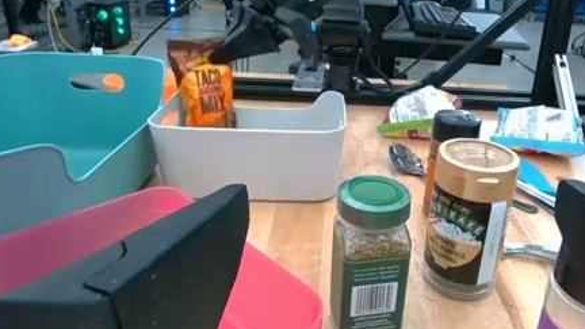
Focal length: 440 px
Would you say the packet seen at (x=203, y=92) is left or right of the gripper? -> left
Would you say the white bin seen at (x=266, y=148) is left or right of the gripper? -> left
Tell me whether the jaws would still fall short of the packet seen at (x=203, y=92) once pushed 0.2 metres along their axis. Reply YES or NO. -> YES
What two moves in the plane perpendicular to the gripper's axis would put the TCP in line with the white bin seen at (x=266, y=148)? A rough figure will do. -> left 0.10 metres, down 0.11 metres
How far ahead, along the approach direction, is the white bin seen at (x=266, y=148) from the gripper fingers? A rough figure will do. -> approx. 0.29 metres
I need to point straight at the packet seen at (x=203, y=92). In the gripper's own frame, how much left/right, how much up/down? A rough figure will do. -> left 0.18 metres, down 0.08 metres
